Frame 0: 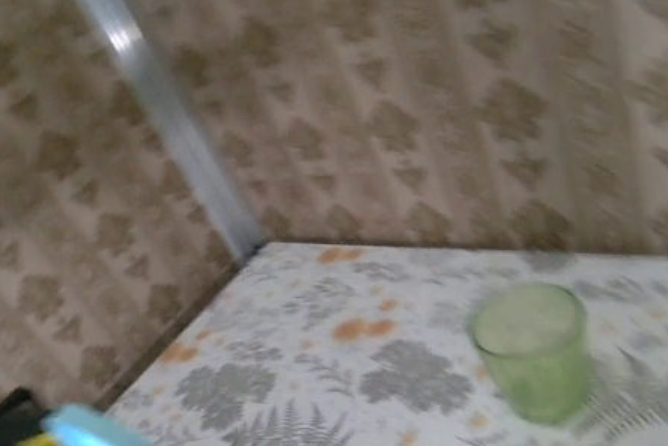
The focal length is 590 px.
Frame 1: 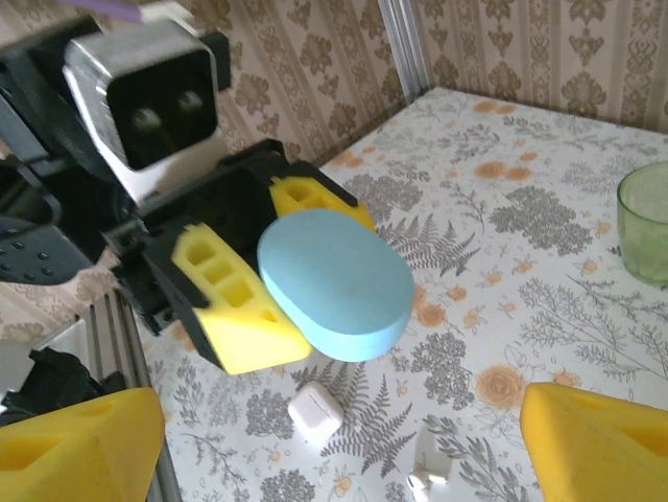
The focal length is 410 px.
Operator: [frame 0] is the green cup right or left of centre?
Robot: Right
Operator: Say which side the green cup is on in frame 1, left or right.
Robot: Right
